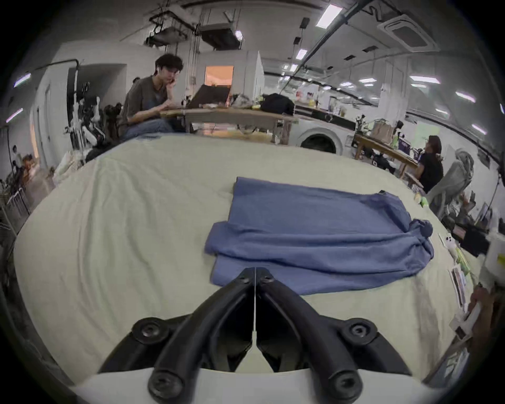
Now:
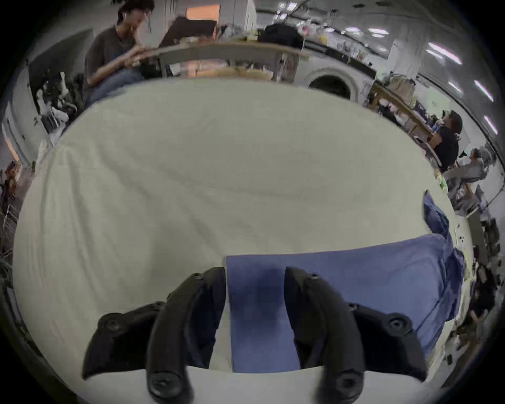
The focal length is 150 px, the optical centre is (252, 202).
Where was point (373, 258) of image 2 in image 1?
[318, 226]
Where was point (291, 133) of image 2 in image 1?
[272, 173]
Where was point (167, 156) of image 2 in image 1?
[202, 177]
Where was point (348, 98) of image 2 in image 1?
[334, 152]
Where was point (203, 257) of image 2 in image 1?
[218, 212]
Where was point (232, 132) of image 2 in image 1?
[238, 171]
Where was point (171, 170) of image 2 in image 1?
[205, 183]
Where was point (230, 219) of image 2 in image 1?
[233, 201]
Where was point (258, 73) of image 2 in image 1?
[261, 136]
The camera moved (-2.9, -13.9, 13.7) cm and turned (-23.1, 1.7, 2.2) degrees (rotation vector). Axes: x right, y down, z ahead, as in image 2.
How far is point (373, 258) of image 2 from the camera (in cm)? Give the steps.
Same point in image 1: (318, 226)
Lens distortion: too large to triangulate
Depth by eye ≈ 13.7 cm
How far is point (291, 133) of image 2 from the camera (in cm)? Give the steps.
Same point in image 1: (272, 173)
Lens distortion: too large to triangulate
Depth by eye ≈ 24.5 cm
